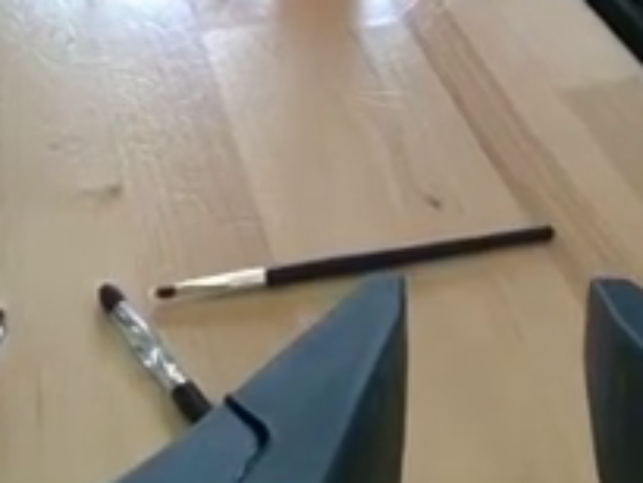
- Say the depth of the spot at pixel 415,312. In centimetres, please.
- About 34.5 cm.
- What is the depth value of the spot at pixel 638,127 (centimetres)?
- About 41.5 cm.
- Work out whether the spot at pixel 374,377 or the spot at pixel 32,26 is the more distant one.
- The spot at pixel 32,26.
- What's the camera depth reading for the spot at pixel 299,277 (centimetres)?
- About 35.4 cm.
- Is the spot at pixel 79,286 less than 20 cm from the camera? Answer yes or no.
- No.
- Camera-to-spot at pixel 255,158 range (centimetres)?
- About 40.4 cm.
